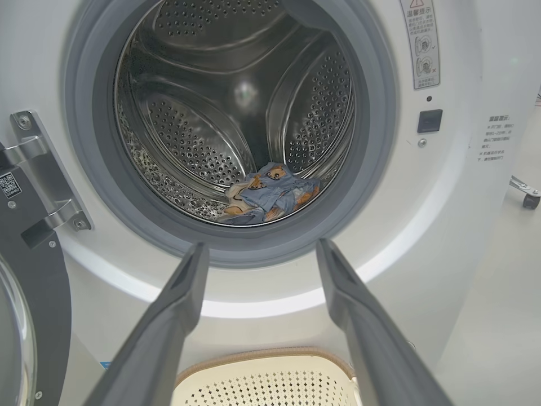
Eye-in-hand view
point [129, 283] / point [221, 92] distance (centimetres)	44.6
farther from viewpoint point [129, 283] vs point [221, 92]	point [221, 92]
z offset the grey gasket @ [93, 169] from point [486, 14] (centimetres)	6.6
